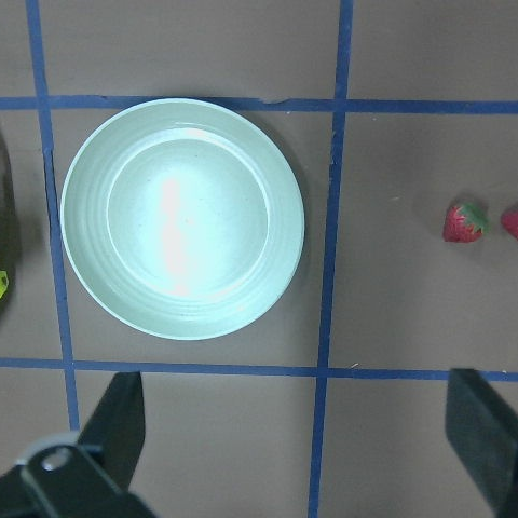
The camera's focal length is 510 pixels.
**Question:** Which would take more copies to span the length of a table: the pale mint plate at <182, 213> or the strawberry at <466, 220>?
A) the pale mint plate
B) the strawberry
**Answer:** B) the strawberry

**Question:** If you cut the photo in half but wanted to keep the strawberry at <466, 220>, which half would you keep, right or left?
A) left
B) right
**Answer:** B) right

